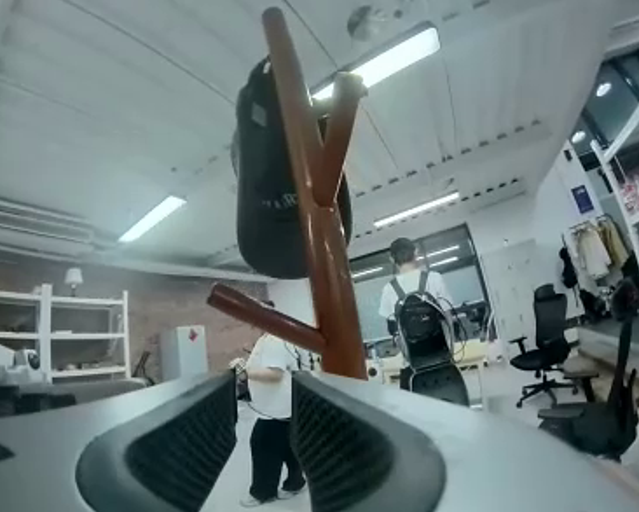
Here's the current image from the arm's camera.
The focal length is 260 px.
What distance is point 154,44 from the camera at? Approx. 105.1cm
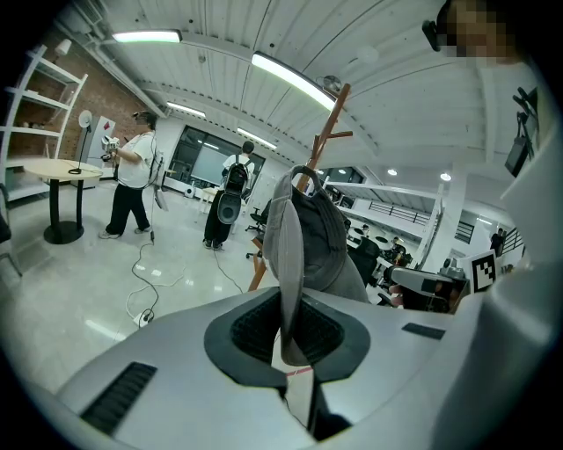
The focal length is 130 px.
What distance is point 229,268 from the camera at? Approx. 177.9cm
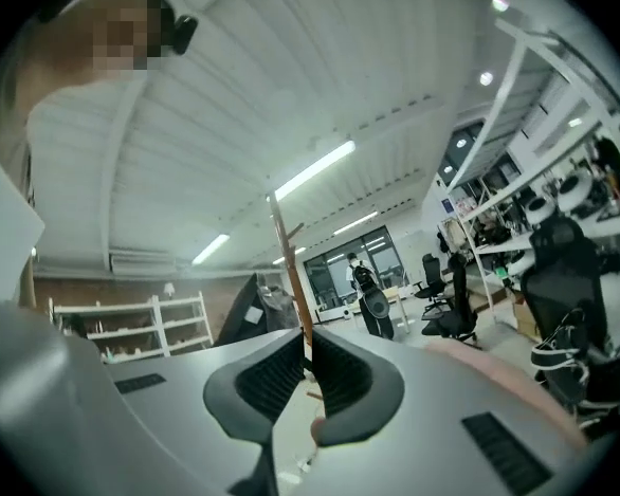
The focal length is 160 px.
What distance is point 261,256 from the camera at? Approx. 485.1cm
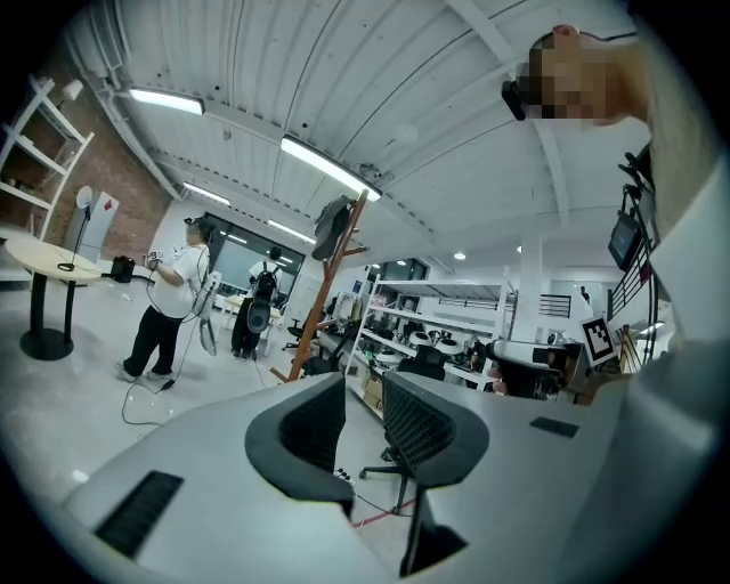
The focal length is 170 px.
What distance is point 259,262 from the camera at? Approx. 229.4cm
